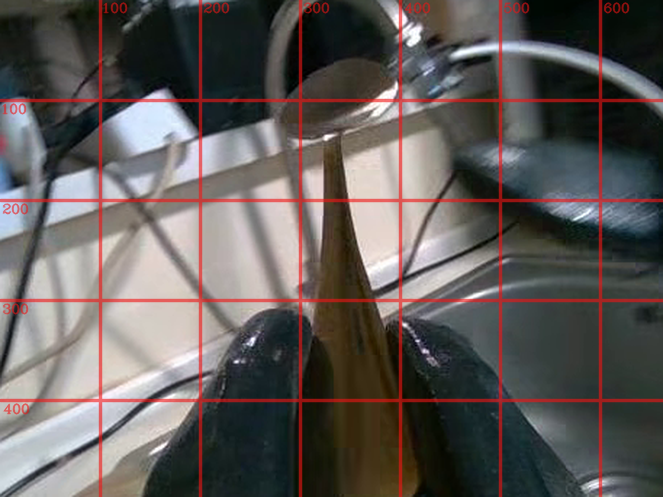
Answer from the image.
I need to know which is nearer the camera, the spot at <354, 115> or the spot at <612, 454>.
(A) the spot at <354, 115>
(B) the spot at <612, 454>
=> A
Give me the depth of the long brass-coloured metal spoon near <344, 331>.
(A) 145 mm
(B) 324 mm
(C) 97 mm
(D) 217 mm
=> C
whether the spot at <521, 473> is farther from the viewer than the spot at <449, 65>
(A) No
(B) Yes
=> A
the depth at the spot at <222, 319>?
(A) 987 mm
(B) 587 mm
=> B
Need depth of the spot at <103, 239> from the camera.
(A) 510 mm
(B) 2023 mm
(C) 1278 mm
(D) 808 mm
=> A
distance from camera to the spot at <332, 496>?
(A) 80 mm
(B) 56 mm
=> A
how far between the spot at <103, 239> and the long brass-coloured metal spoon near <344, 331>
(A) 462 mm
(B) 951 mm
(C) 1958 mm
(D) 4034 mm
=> A
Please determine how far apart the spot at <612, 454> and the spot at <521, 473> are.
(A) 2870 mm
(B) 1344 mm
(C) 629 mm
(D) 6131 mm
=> C
